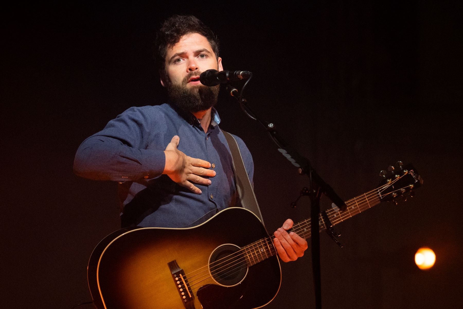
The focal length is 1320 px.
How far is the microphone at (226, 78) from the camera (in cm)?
392.2
